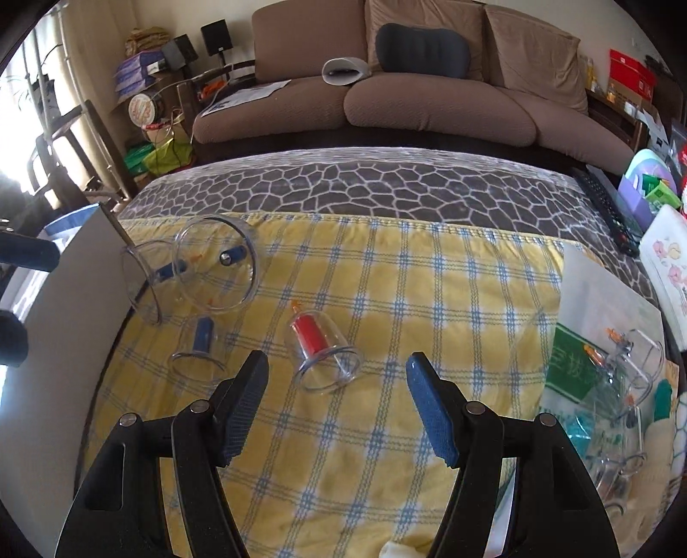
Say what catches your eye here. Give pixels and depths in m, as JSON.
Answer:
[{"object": "yellow checked cloth", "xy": [387, 301], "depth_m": 0.192}, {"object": "brown sofa", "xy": [430, 99], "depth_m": 0.615}, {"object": "red plunger", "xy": [320, 348], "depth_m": 0.155}]

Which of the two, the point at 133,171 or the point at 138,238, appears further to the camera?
the point at 133,171

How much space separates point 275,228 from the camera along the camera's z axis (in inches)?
10.03

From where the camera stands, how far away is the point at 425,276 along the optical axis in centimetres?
20.1

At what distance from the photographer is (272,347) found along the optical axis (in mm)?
180

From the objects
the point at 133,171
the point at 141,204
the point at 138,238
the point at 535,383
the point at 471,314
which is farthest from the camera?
the point at 133,171

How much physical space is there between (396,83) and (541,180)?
653mm

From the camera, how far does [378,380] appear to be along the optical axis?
0.515 ft

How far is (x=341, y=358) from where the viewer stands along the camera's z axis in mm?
169

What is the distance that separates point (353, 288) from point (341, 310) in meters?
0.021

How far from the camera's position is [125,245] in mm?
197

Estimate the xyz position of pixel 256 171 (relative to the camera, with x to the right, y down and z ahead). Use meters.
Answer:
(-0.121, -0.169, 0.354)

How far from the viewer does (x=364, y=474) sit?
12.1cm

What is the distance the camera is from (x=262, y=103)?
0.717 metres

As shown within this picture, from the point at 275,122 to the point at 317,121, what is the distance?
0.142 metres

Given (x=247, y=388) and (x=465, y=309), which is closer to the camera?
(x=247, y=388)

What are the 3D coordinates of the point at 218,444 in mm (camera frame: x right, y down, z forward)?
(-35, 47, 61)

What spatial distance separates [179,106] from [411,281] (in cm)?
150.0
